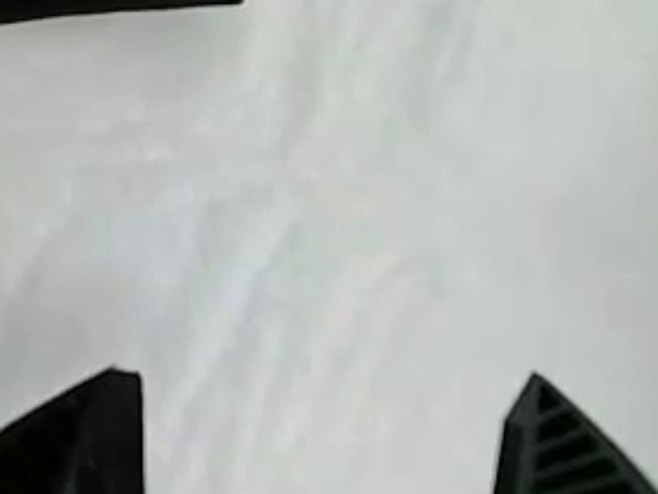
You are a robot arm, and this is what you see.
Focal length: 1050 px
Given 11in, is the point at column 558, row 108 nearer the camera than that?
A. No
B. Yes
B.
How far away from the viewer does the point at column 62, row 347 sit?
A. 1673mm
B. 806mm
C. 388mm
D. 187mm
D.
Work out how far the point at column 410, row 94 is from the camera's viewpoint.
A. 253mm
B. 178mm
B.
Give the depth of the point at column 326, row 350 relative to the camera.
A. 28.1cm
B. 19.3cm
B.
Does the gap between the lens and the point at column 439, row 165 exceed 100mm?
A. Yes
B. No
A.
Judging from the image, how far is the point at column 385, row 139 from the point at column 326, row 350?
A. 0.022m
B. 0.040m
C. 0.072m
B.
